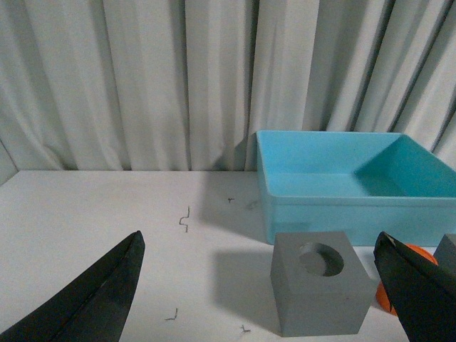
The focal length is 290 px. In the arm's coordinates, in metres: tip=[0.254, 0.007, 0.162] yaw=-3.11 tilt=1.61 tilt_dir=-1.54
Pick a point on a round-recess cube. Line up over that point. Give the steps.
Round-recess cube: at (320, 291)
Spot straight below the gripper: below the image
Offset right in the image ≈ 0.092 m
Offset up in the image ≈ 0.119 m
Image right, in the arm's axes = (cos(yaw), sin(yaw)) = (cos(-3.11), sin(-3.11)) = (-1.000, -0.032)
Image up, in the arm's axes = (-sin(yaw), cos(yaw)) = (0.032, -1.000)
Move = offset right × image right + offset up × image up = 0.092 × (-1.000, -0.032) + 0.119 × (0.032, -1.000) = (-0.088, -0.122) m
Target = tip + move = (0.254, 0.007) + (-0.088, -0.122) = (0.166, -0.115) m
Length of the move = √((-0.088)² + (-0.122)²) = 0.150 m
Already lined up (within 0.02 m)? 0.150 ≥ 0.02, so no
